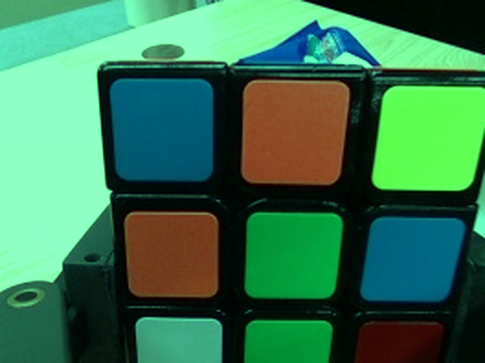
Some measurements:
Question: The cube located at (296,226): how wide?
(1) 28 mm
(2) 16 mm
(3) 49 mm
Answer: 2

